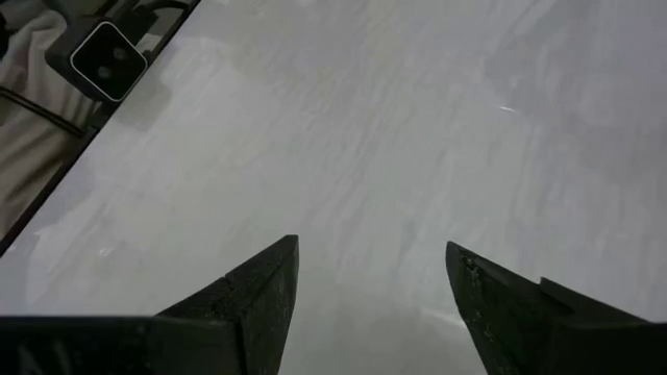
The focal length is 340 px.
Which object lies further away from the lens, the spot at pixel column 287, row 260 or the spot at pixel column 300, row 130?
Options: the spot at pixel column 287, row 260 | the spot at pixel column 300, row 130
the spot at pixel column 300, row 130

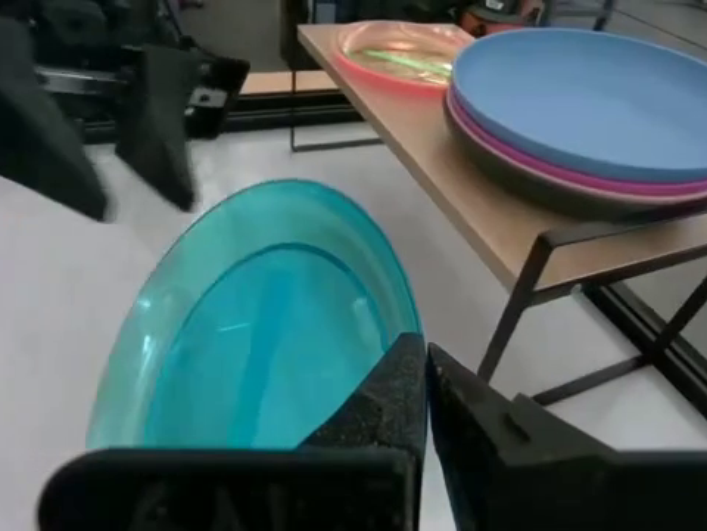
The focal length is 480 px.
Which object lies further away from the lens, the spot at pixel column 391, row 221 or the spot at pixel column 508, row 68?
Options: the spot at pixel column 508, row 68 | the spot at pixel column 391, row 221
the spot at pixel column 391, row 221

